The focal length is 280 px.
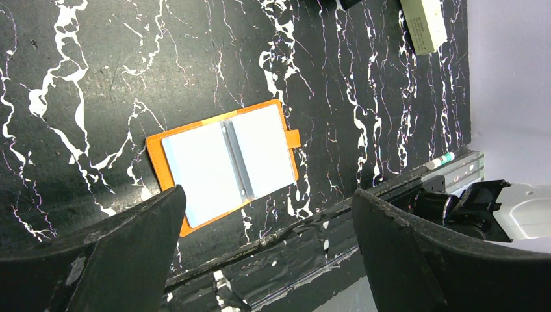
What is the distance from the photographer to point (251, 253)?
1.113ft

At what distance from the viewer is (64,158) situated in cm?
22.6

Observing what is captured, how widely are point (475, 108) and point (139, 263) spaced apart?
774 mm

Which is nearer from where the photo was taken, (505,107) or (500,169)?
(505,107)

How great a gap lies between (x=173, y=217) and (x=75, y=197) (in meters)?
0.16

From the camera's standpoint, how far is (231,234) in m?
0.32

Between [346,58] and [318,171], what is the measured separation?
0.17 m

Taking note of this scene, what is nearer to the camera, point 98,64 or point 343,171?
point 98,64

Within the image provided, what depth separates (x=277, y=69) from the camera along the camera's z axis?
334 mm

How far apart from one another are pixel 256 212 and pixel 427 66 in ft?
1.41

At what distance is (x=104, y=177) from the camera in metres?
0.24

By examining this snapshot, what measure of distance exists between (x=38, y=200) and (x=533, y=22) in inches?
32.08

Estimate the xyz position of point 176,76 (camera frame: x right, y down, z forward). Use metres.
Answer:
(-0.091, -0.080, 0.270)

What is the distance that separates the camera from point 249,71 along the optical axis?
0.31m

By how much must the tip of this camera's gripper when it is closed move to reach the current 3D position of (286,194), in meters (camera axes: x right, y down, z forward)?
(0.023, 0.028, 0.207)

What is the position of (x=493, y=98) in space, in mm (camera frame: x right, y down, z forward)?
(496, -134, 617)

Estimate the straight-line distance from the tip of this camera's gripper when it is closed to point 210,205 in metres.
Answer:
0.16

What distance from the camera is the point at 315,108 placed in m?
0.37

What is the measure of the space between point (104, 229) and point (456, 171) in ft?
2.29

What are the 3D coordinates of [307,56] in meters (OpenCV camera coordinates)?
(0.047, -0.130, 0.358)

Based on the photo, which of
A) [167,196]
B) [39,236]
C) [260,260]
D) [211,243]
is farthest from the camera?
[260,260]

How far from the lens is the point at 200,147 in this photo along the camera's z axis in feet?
0.92

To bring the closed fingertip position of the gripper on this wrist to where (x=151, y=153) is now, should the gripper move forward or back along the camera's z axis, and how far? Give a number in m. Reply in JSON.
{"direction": "forward", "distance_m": 0.109}

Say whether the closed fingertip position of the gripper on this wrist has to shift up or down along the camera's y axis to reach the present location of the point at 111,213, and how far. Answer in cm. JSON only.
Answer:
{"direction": "down", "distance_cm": 3.1}

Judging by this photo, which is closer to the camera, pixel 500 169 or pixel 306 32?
pixel 306 32

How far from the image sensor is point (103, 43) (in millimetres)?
236

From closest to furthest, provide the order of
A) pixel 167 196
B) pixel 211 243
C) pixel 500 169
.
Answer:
1. pixel 167 196
2. pixel 211 243
3. pixel 500 169
